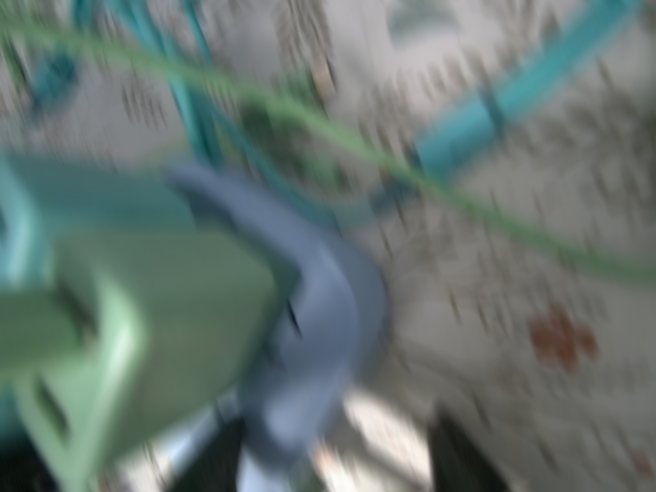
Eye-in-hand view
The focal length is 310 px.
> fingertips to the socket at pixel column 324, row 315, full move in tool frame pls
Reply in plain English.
The three-part move needed to put the fingertips on the socket at pixel column 324, row 315 is 3 mm left, 35 mm up and 6 mm forward.
